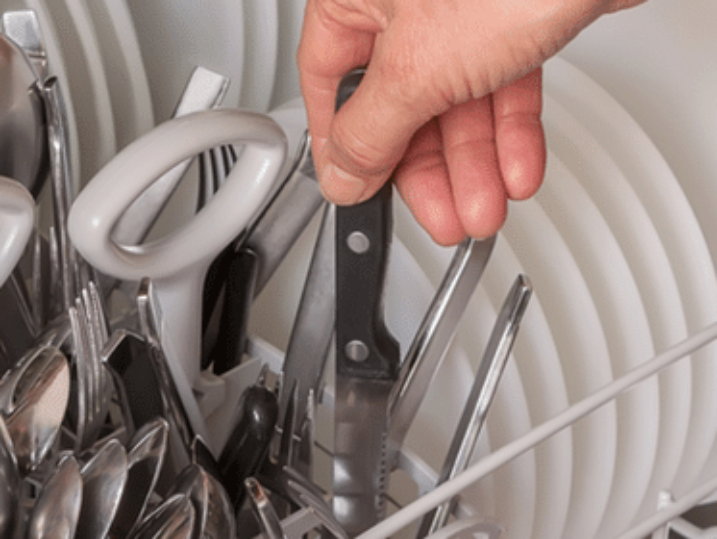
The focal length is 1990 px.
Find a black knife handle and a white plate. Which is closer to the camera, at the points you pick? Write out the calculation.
Black knife handle: at (362, 278), depth ≈ 70.9 cm
White plate: at (644, 272), depth ≈ 86.7 cm
Compare the depths: 70.9 < 86.7
Answer: black knife handle
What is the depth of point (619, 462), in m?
0.879
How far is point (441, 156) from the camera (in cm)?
74.0
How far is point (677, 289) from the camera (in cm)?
86.2
